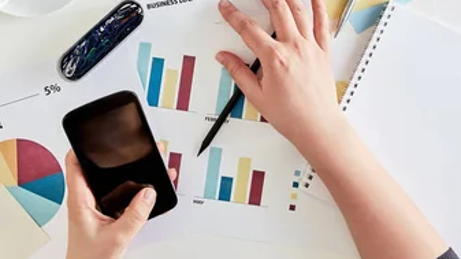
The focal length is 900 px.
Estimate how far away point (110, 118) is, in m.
0.89
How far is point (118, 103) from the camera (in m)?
0.89
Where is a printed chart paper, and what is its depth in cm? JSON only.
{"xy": [11, 162], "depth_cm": 92.3}
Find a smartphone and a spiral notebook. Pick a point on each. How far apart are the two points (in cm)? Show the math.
Smartphone: at (118, 154), depth ≈ 88.8 cm
Spiral notebook: at (454, 128), depth ≈ 92.5 cm
Gap in the image plane ≈ 34.1 cm
Depth gap = 92.5 − 88.8 = 3.7 cm
Straight-line distance = √(gap in the image plane² + depth gap²) = √(34.1² + 3.7²) = 34.3 cm
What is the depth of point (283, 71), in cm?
89.2
